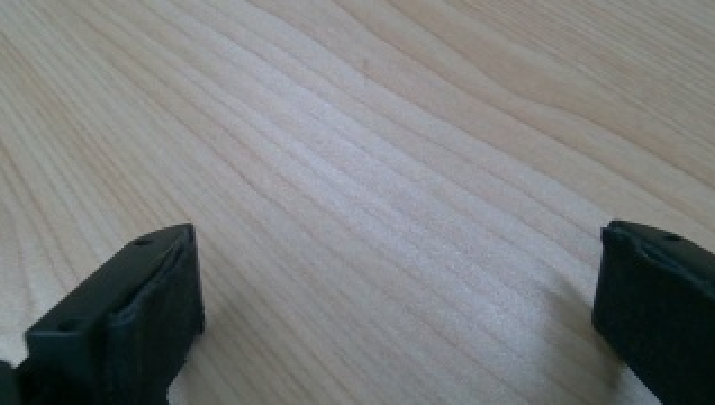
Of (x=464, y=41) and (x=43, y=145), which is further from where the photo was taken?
(x=464, y=41)

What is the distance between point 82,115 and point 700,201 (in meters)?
0.159

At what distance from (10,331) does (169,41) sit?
87 mm

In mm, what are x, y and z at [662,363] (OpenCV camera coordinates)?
(47, 25, 74)

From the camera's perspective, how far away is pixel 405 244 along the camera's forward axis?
4.41 inches

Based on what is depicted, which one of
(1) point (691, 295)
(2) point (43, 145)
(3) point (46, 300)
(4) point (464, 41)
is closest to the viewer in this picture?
(1) point (691, 295)

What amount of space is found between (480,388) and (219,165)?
7.9 cm

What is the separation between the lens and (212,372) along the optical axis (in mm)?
97

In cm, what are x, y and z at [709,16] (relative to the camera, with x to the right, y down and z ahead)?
(10.9, -5.7, 15.2)

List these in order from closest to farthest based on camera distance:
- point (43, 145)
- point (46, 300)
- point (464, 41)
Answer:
1. point (46, 300)
2. point (43, 145)
3. point (464, 41)

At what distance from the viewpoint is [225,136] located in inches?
4.99

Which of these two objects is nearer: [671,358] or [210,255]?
[671,358]

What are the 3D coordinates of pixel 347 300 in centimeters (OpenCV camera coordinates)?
(-0.2, 2.1, 10.5)

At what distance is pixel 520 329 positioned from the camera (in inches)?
4.05

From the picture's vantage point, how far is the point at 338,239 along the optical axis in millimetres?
112

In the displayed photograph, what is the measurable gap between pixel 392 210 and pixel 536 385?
48mm

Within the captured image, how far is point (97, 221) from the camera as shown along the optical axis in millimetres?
114

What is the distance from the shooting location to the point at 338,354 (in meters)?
0.100

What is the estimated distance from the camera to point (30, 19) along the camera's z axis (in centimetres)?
14.7

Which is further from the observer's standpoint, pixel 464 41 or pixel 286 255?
pixel 464 41

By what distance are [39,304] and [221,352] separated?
0.042 meters

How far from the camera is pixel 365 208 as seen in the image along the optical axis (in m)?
0.117
